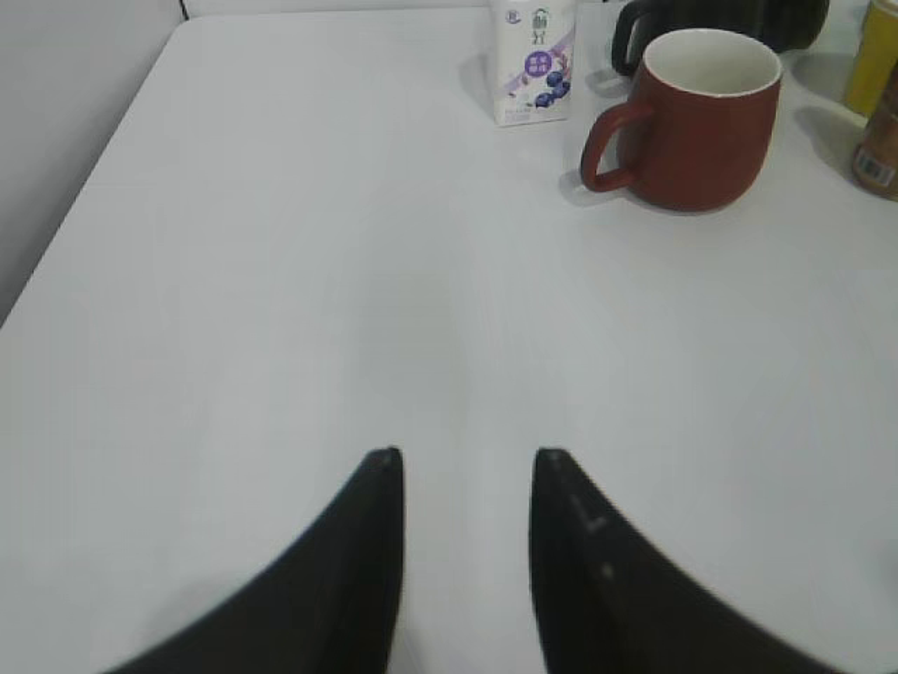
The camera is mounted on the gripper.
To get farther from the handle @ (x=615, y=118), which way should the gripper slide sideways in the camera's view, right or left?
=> Left.
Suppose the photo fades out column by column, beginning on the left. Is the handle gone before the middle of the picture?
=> No.
